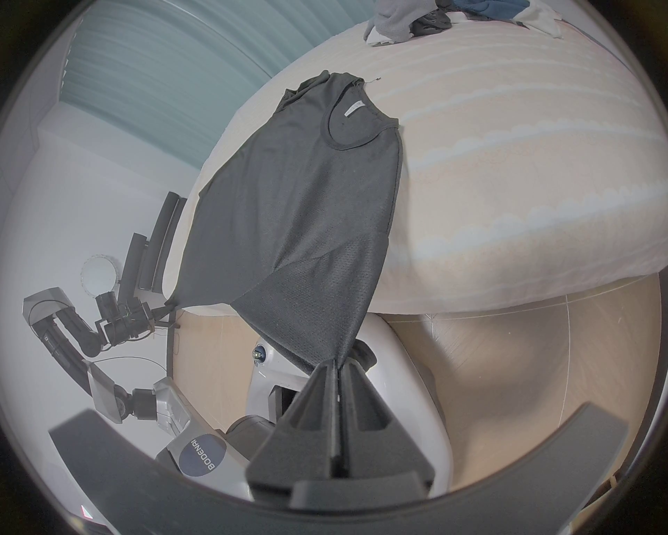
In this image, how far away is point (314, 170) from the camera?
0.197 meters

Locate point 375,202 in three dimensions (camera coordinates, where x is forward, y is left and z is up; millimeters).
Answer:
(140, -34, 52)

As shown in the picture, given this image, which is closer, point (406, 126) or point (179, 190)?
point (406, 126)

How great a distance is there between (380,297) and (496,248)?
115mm

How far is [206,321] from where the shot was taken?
4.007ft

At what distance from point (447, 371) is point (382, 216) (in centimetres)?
47.6

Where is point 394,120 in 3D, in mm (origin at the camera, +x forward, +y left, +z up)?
(157, -66, 160)

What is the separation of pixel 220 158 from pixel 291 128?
549 millimetres

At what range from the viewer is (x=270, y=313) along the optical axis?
0.137m

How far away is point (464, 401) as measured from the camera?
33.2 cm

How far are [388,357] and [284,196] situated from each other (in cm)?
29.4

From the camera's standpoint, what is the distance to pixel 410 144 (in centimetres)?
14.3

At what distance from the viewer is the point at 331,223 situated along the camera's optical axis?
163mm

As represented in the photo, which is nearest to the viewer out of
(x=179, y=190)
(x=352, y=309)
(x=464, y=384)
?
(x=352, y=309)

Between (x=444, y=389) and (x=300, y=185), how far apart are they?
56.0 cm

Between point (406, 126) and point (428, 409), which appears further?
point (428, 409)

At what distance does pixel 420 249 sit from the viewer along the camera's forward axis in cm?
12.7

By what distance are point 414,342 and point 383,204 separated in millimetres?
459

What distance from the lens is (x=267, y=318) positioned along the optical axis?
13.7 centimetres

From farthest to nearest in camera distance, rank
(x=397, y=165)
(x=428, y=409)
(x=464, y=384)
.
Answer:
(x=464, y=384) → (x=428, y=409) → (x=397, y=165)

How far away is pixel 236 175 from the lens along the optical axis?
35.5 cm

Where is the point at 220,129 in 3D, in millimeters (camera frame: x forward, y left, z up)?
(1463, 1247, 1507)

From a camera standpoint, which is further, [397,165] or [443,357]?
[443,357]
